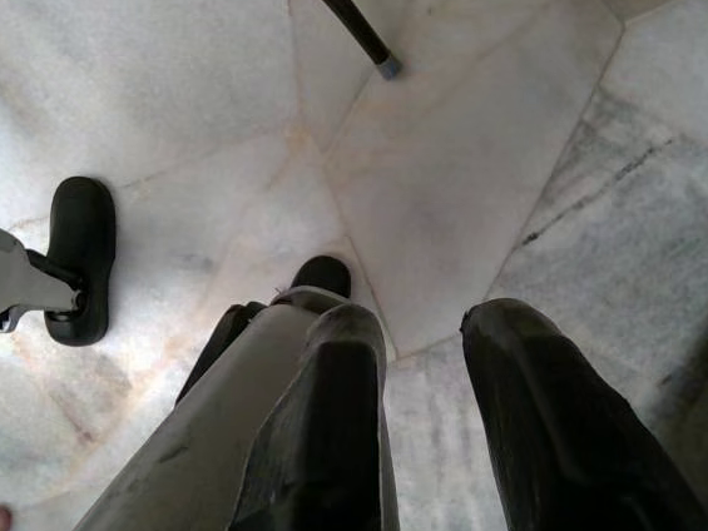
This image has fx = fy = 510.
the surface at (251, 244) depth estimate: 61.0 centimetres
camera-to-surface at (434, 140) distance: 60.3 centimetres
the surface at (473, 202) distance from viewpoint: 61.1 centimetres
the surface at (653, 174) depth from viewpoint: 62.1 centimetres
distance from camera to the surface at (166, 294): 61.4 centimetres
the surface at (683, 177) depth: 62.4 centimetres
viewer distance to the surface at (49, 347): 61.7 centimetres
